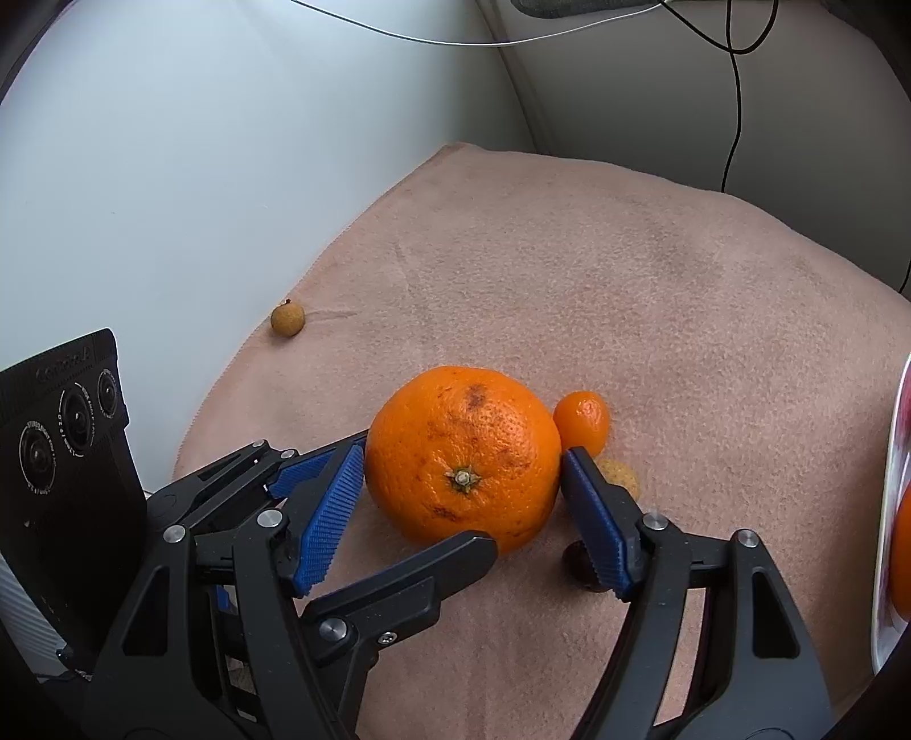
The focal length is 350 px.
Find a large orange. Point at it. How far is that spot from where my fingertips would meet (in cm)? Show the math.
Where the fingertips would meet: at (460, 456), depth ~ 12.9 cm
Large orange: at (463, 448), depth ~ 10.4 cm
Ahead = object depth - fingertip depth = 10.4 - 12.9 = -2.5 cm
Right of the fingertips ~ 0.0 cm
Down from the fingertips ~ -1.0 cm
Total distance = sqrt(ahead**2 + right**2 + down**2) = sqrt((-2.5)**2 + 0.0**2 + (-1.0)**2) = 2.7 cm
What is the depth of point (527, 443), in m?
0.107
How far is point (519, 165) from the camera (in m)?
0.260
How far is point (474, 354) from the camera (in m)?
0.185
